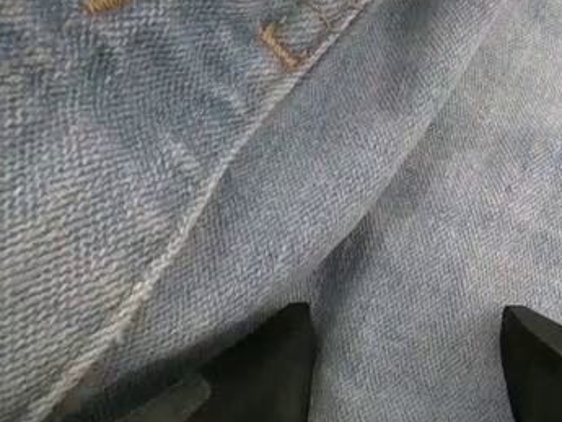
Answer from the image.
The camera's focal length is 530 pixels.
<question>Is the gripper more to the left than the denim at pixel (544,127) is?
[A] No [B] Yes</question>
<answer>B</answer>
<question>Up or down relative to the camera picture to get the arm pointing at the denim at pixel (544,127)?
[A] down [B] up</question>
<answer>B</answer>
